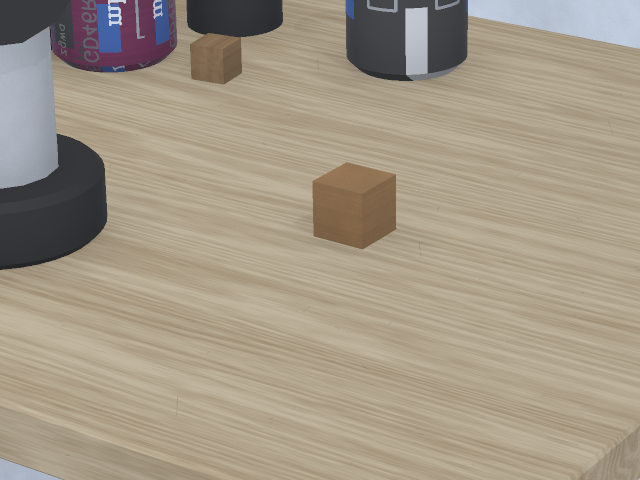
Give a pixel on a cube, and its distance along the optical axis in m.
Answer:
(216,58), 1.428 m

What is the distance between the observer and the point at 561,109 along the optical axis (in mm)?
1386

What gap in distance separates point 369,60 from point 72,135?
0.608 ft

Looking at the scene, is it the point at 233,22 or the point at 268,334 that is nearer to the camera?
the point at 268,334

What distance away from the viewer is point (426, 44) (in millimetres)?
1419

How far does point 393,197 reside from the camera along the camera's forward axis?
1226mm

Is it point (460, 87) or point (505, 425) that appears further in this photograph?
point (460, 87)

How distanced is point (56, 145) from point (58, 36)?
0.815ft

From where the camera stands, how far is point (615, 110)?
138.3 cm

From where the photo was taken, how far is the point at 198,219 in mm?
1251

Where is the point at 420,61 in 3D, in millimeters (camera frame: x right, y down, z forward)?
(58, -103, 1422)

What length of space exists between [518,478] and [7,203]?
1.042ft

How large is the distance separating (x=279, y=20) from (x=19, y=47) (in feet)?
1.210

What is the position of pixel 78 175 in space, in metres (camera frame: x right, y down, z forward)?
(-0.120, -0.032, 1.215)

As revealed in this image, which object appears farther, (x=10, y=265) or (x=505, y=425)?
(x=10, y=265)

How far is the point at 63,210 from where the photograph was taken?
1197 millimetres

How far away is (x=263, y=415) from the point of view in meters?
1.054

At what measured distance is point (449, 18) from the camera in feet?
4.660
